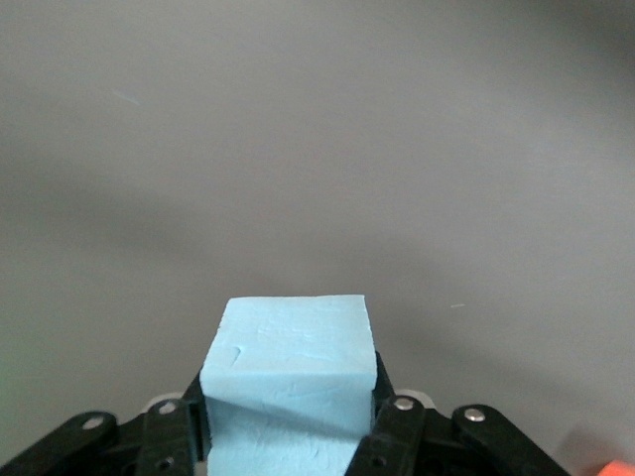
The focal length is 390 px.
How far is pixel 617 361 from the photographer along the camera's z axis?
480 millimetres

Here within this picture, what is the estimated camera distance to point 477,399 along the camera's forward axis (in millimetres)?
493

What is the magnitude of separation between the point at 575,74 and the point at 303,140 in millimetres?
278

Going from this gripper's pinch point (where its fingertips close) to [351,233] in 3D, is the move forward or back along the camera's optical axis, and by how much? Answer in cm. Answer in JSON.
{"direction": "forward", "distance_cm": 26.0}

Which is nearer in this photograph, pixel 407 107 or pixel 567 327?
pixel 407 107

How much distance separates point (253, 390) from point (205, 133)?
323 mm

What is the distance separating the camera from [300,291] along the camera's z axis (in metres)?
0.445

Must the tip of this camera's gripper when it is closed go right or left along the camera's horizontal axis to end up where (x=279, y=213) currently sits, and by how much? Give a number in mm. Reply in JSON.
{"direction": "left", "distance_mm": 34}

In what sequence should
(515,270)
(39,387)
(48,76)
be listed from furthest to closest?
(39,387), (515,270), (48,76)

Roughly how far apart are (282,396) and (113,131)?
0.366 meters

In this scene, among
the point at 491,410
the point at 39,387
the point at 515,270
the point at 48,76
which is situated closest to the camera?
the point at 491,410

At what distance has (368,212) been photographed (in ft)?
1.368

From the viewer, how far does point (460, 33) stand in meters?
0.364

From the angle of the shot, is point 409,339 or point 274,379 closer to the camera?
point 274,379

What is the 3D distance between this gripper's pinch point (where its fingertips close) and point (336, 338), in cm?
4.1

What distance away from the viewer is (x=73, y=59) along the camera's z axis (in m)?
0.366

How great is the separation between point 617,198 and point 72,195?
0.589 metres

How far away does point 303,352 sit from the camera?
13.1cm

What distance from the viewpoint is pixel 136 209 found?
412 millimetres

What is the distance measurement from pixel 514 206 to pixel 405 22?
222 mm

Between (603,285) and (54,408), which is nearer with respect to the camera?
(603,285)

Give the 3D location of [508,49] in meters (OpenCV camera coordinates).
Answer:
(0.182, -0.187, 0.369)

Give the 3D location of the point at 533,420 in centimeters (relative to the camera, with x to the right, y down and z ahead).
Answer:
(28.2, 23.7, 50.6)

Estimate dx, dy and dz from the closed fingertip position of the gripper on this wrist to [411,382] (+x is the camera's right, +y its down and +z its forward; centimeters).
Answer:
(12.5, 11.4, 31.9)

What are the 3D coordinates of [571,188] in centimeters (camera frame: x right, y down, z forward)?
(27.1, -5.8, 41.2)

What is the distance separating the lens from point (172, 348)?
0.465m
